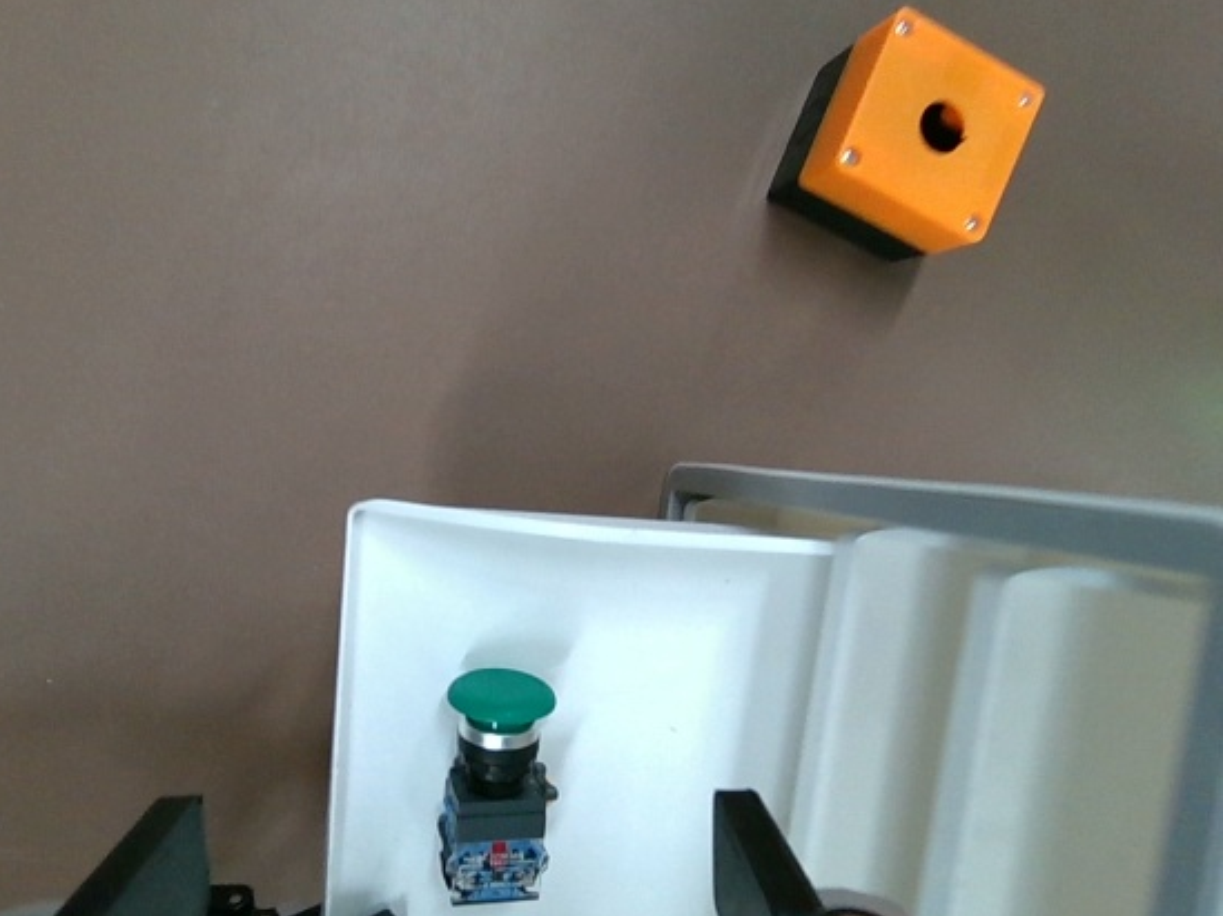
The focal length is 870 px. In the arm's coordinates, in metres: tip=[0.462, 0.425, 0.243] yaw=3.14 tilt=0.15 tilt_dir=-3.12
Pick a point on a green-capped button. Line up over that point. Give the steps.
Green-capped button: pixel (497, 785)
Where the gripper would land: (427, 646)
Gap right in the picture ≈ 0.020 m
Gap up in the picture ≈ -0.042 m
Picture right, in the arm's axes = (cos(yaw), sin(yaw)) = (cos(3.14), sin(3.14)) = (-1.000, 0.002)
Picture up, in the arm's axes = (-sin(yaw), cos(yaw)) = (-0.002, -1.000)
Move = gap right × picture right + gap up × picture up = 0.020 × (-1.000, 0.002) + (-0.042) × (-0.002, -1.000) = (-0.020, 0.042) m
New position = tip + move = (0.462, 0.425) + (-0.020, 0.042) = (0.442, 0.467) m
Distance to move = √((-0.020)² + 0.042²) = 0.047 m
Already lined up (within 0.02 m)? 0.047 ≥ 0.02, so no
